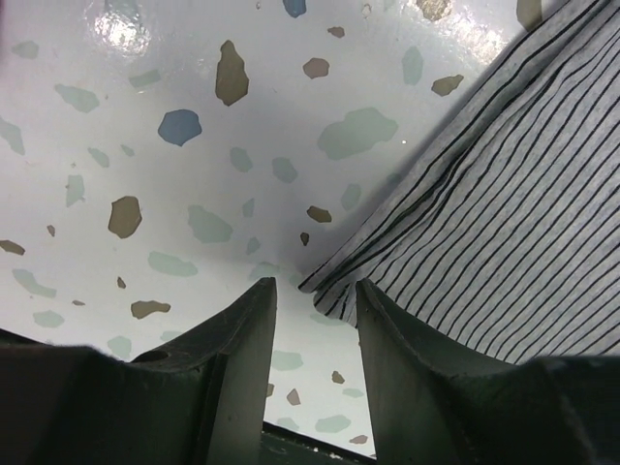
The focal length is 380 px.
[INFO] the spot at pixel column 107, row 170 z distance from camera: 0.141 meters.
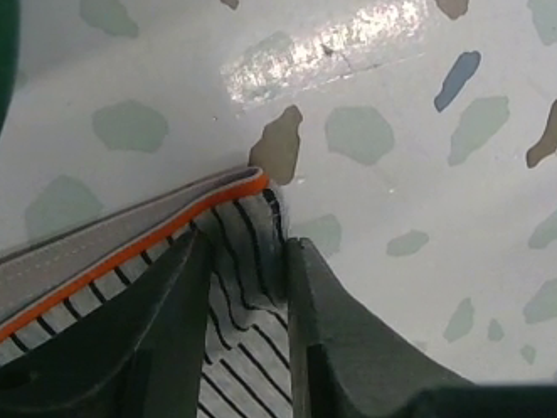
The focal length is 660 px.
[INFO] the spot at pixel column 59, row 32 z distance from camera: 0.126 meters.
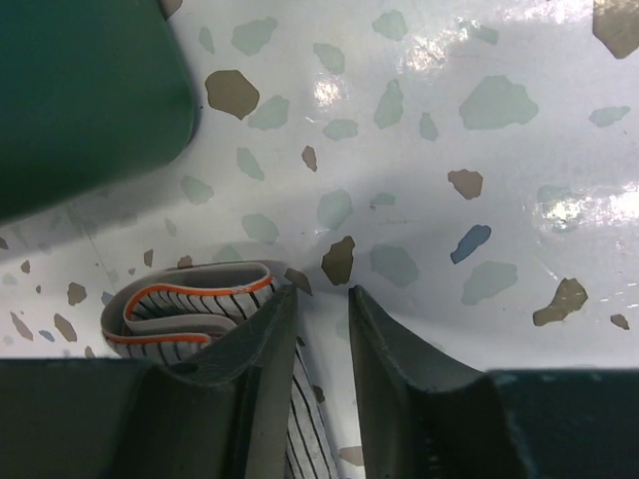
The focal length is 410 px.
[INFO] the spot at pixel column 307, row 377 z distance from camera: 0.168 meters.
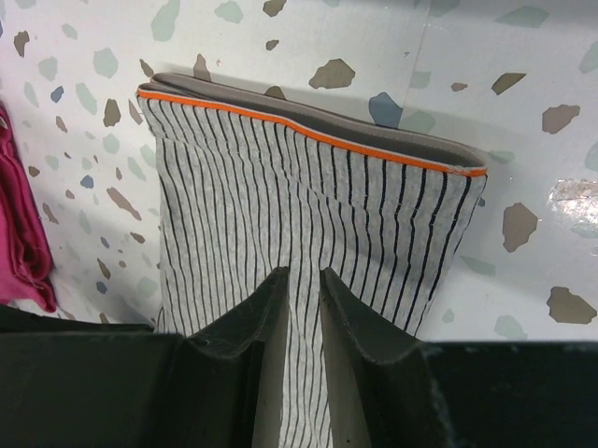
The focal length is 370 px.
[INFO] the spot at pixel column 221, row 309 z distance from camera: 0.245 meters.
